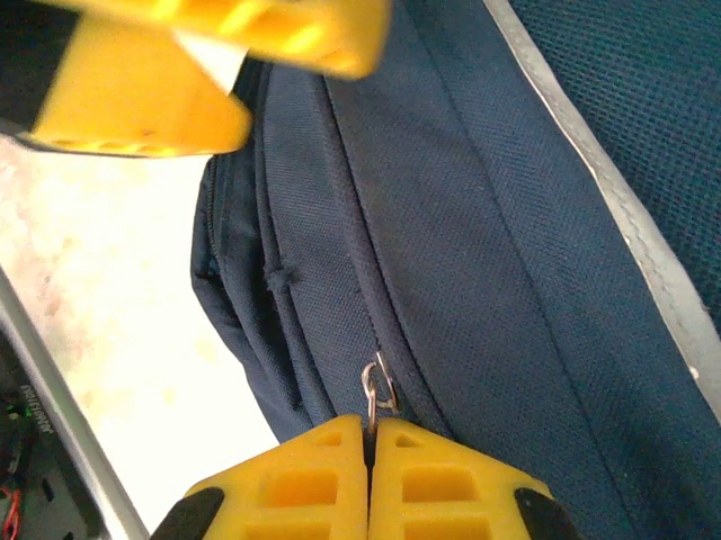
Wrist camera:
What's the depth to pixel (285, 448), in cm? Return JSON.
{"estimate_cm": 7.7}
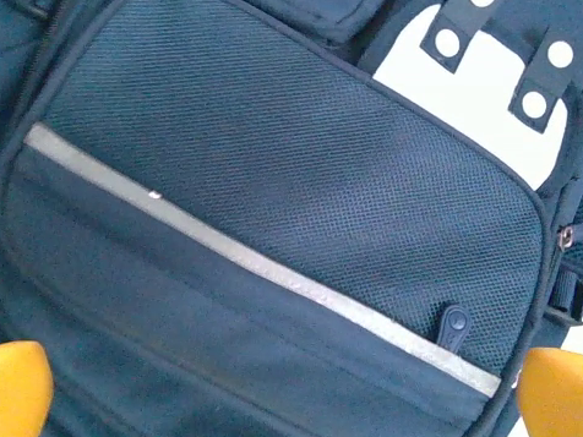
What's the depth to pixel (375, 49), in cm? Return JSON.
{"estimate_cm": 23.8}
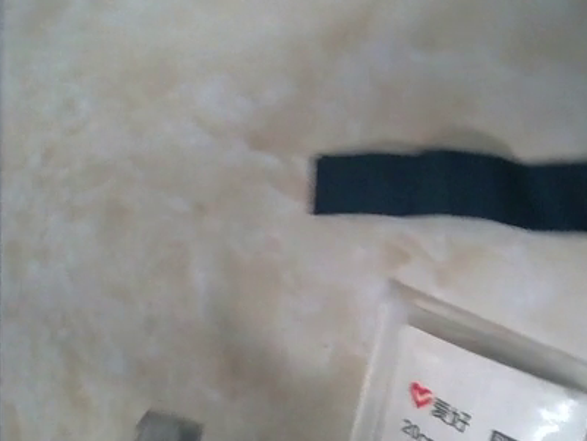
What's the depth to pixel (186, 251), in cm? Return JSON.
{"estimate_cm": 31.3}
